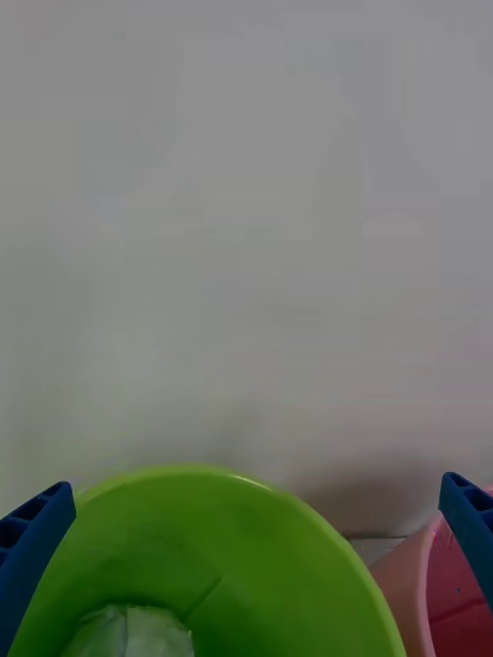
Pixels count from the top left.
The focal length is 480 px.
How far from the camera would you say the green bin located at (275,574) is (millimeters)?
~247 mm
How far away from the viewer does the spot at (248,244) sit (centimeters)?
~21.8 cm
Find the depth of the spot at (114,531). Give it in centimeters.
~23.1 cm
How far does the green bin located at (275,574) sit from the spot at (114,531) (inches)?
~3.4 in
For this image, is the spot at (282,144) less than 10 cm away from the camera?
no
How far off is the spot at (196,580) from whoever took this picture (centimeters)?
~28.3 cm
